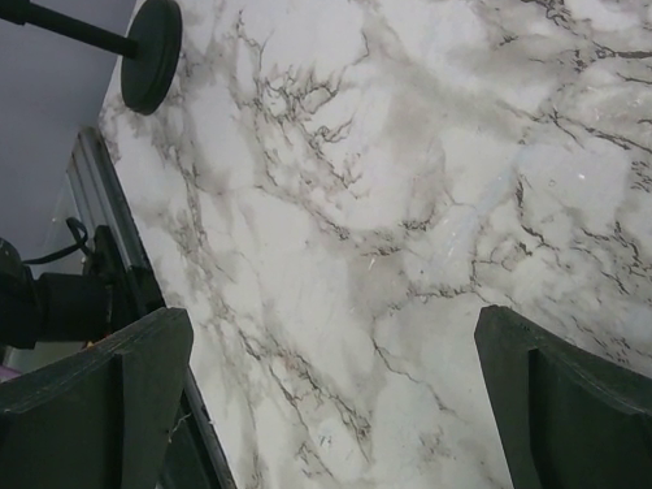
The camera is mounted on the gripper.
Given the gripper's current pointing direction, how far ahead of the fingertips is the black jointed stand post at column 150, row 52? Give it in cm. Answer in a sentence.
To be level with the black jointed stand post at column 150, row 52, the gripper must still advance 35.2 cm.
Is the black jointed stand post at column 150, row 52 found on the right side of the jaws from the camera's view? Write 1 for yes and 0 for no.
0
